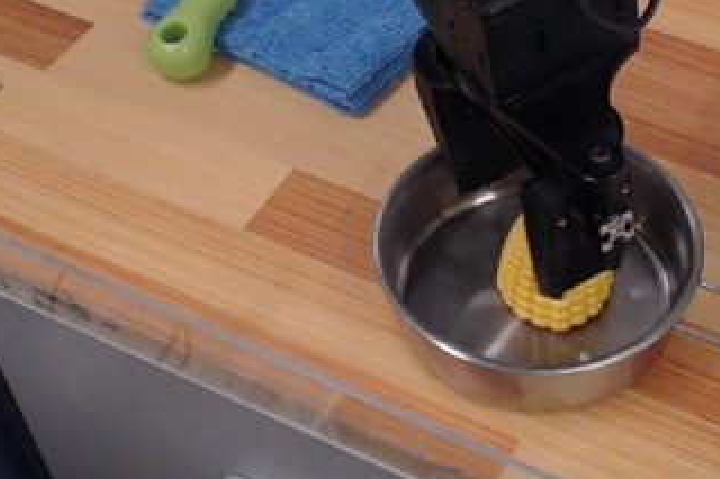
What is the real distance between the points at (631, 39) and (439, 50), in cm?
6.3
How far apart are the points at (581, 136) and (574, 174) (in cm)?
1.2
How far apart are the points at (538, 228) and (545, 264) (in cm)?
1.7
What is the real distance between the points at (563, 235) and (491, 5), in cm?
6.7
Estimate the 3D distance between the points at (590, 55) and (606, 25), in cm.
0.9
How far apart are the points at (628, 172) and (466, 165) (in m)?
0.077
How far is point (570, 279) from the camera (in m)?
0.382
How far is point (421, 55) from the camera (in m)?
0.406
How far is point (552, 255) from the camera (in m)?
0.370
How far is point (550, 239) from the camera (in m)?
0.365
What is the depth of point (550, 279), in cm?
38.6
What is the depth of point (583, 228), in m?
0.366
